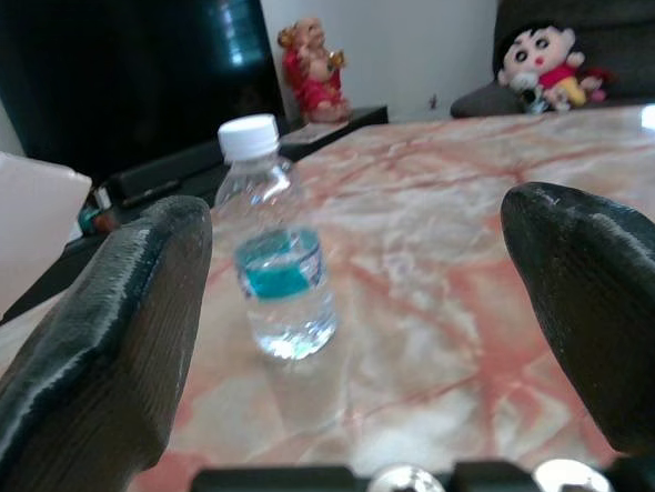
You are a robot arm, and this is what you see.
From the lens, the bottle at pixel 279,274 is about 243 millimeters away.
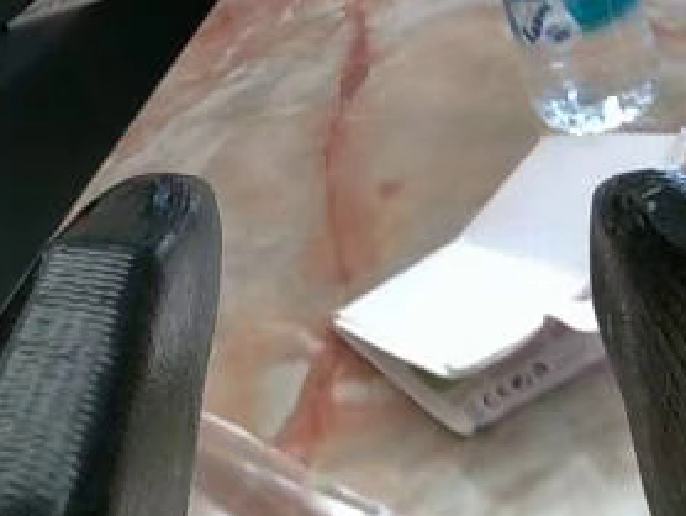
From the lens, the spot at pixel 356,302 is about 360 millimeters away.
